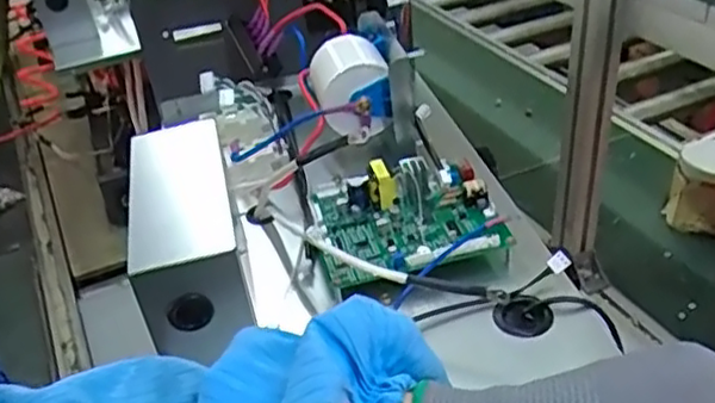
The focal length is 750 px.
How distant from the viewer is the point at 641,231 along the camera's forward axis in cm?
107.2

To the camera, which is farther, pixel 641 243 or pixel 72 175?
pixel 72 175

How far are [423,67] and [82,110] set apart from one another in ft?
2.067

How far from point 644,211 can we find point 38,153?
1066mm

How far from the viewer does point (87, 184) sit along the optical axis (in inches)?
54.17

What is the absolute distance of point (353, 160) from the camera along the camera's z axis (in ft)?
2.471

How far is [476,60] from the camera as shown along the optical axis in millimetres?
1424

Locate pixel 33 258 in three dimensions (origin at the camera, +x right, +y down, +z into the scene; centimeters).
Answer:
(-47.8, 8.4, 111.1)

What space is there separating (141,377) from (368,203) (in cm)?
37.8

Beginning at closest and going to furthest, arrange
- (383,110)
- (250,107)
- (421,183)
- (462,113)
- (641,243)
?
(421,183) → (383,110) → (250,107) → (641,243) → (462,113)

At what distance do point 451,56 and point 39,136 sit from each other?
2.592 feet

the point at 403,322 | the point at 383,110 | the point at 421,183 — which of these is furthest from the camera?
the point at 383,110

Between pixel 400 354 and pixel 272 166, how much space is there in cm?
49.8

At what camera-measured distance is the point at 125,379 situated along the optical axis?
0.286 metres

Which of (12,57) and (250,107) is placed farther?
(12,57)

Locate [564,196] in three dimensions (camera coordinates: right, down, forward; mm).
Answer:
(264, -7, 962)

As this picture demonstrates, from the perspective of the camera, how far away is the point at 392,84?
2.223 ft

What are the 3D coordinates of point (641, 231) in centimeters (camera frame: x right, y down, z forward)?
(40.5, 4.3, 107.2)

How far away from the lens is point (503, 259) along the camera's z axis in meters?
0.603

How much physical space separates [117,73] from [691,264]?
90.7cm

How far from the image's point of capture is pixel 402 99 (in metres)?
0.695

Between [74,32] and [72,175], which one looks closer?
[74,32]

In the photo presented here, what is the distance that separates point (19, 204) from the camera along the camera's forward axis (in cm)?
127.1
